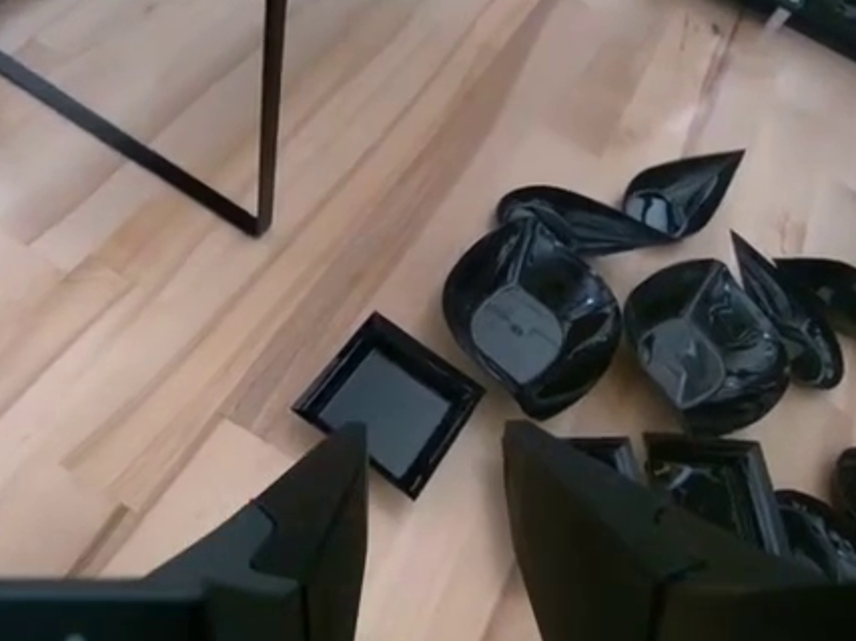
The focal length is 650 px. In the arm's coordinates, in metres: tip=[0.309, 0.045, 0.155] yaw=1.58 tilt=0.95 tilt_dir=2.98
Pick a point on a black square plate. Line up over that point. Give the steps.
Black square plate: pixel (712, 469)
Spot straight below the gripper: (312, 626)
Gap right in the picture ≈ 0.181 m
Gap up in the picture ≈ 0.071 m
Picture right, in the arm's axes = (cos(yaw), sin(yaw)) = (cos(1.58), sin(1.58)) = (-0.009, 1.000)
Picture up, in the arm's axes = (-sin(yaw), cos(yaw)) = (-1.000, -0.009)
Move = gap right × picture right + gap up × picture up = 0.181 × (-0.009, 1.000) + 0.071 × (-1.000, -0.009) = (-0.073, 0.180) m
New position = tip + move = (0.309, 0.045) + (-0.073, 0.180) = (0.236, 0.225) m
Distance to move = √((-0.073)² + 0.180²) = 0.194 m
Lined up to begin with (within 0.02 m)? 0.194 ≥ 0.02, so no
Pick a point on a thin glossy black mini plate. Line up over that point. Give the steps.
Thin glossy black mini plate: pixel (387, 385)
Spot straight below the gripper: (312, 626)
Gap right in the picture ≈ 0.026 m
Gap up in the picture ≈ 0.098 m
Picture right, in the arm's axes = (cos(yaw), sin(yaw)) = (cos(1.58), sin(1.58)) = (-0.009, 1.000)
Picture up, in the arm's axes = (-sin(yaw), cos(yaw)) = (-1.000, -0.009)
Move = gap right × picture right + gap up × picture up = 0.026 × (-0.009, 1.000) + 0.098 × (-1.000, -0.009) = (-0.098, 0.025) m
New position = tip + move = (0.309, 0.045) + (-0.098, 0.025) = (0.211, 0.070) m
Distance to move = √((-0.098)² + 0.025²) = 0.101 m
Lined up to begin with (within 0.02 m)? 0.101 ≥ 0.02, so no
